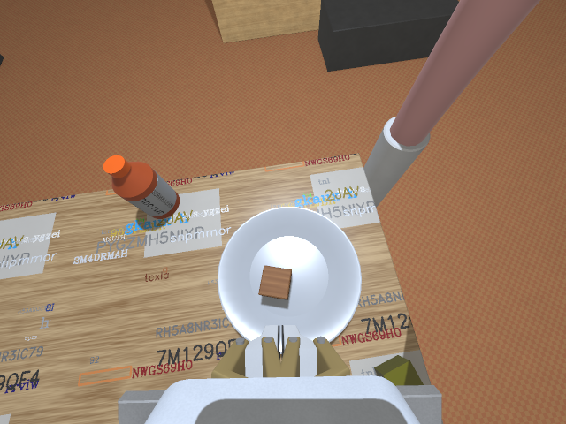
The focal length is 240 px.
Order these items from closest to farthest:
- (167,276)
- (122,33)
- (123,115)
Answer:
1. (167,276)
2. (123,115)
3. (122,33)

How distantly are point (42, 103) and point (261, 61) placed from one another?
1466mm

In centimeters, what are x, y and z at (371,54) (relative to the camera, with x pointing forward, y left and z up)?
(150.0, -55.1, 97.9)

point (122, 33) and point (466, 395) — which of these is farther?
point (122, 33)

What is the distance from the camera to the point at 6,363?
377 mm

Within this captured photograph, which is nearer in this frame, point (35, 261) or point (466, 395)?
point (35, 261)

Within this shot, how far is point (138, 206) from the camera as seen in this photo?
0.399 m

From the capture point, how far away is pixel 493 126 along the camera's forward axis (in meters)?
1.358

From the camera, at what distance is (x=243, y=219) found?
448mm

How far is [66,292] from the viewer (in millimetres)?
413

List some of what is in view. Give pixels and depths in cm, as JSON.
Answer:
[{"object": "plate", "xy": [313, 276], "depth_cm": 40.1}, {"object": "block", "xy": [399, 372], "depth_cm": 31.5}, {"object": "bottle", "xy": [141, 186], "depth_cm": 36.6}, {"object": "cube", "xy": [275, 283], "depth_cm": 35.8}]

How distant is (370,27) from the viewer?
4.431 feet

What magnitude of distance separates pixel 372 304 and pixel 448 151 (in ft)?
4.226

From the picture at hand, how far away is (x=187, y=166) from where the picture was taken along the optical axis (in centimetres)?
135.2

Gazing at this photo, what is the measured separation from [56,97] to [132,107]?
21.78 inches

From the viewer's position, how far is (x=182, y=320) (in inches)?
15.30

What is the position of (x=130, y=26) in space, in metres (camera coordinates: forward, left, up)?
(1.846, 1.165, 1.421)

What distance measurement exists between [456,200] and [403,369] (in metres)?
1.166
